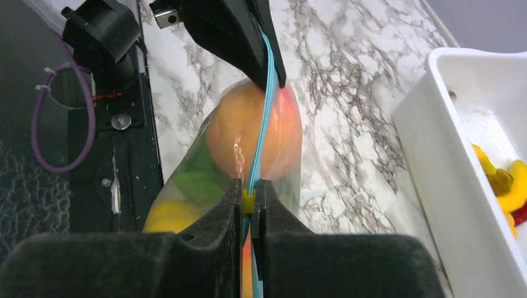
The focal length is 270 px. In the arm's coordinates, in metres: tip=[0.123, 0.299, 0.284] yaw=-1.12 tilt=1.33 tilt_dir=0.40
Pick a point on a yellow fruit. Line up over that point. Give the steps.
Yellow fruit: at (233, 128)
Where the gripper would land: (228, 243)
Gap right in the image ≈ -0.012 m
Gap up in the image ≈ 0.040 m
Image right, in the arm's axes = (cos(yaw), sin(yaw)) = (cos(-1.12), sin(-1.12)) = (0.436, -0.900)
Image up, in the arm's axes = (-sin(yaw), cos(yaw)) = (0.900, 0.436)
Move = gap right × image right + gap up × image up = -0.012 × (0.436, -0.900) + 0.040 × (0.900, 0.436) = (0.031, 0.028) m
Goal = tip + move = (0.123, 0.299) + (0.031, 0.028) = (0.154, 0.327) m
Length of the move = √(0.031² + 0.028²) = 0.042 m
Already lined up (within 0.02 m)? 0.042 ≥ 0.02, so no
